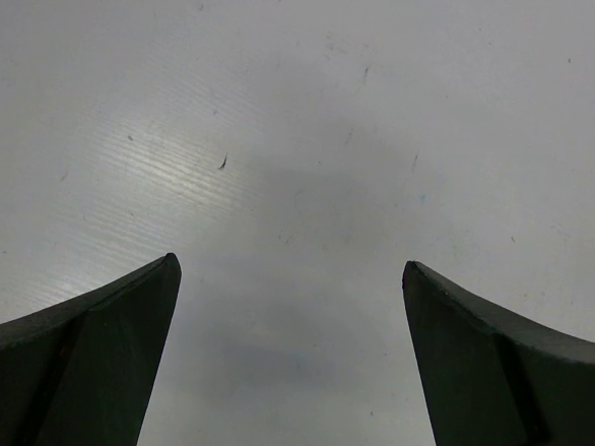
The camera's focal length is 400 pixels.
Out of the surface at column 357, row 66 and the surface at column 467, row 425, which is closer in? the surface at column 467, row 425
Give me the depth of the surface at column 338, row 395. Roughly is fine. approximately 33 centimeters
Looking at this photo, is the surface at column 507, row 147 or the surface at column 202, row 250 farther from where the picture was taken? the surface at column 507, row 147
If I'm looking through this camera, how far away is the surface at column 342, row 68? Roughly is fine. approximately 33 centimeters
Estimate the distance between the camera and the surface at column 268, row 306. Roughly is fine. approximately 32 centimeters
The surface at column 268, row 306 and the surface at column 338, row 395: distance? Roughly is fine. approximately 10 centimeters
